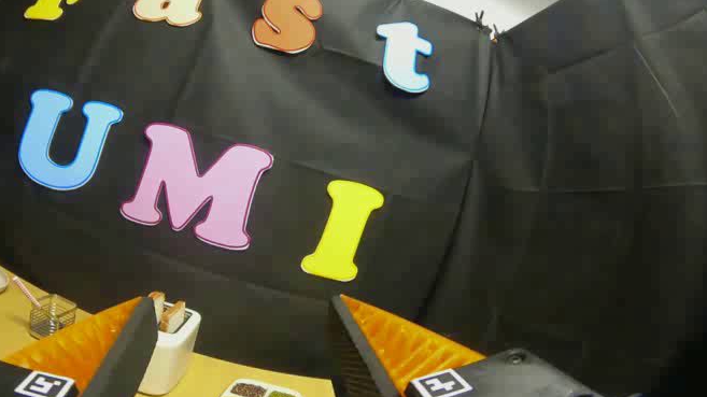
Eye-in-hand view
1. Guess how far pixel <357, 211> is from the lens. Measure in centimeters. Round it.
93cm
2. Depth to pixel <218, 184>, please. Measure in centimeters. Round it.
83cm
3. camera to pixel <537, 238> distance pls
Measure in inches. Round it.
33in
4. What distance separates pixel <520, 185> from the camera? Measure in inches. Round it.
37in
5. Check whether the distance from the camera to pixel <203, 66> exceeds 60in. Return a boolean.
false
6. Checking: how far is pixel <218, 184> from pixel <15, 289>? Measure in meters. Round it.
0.67m
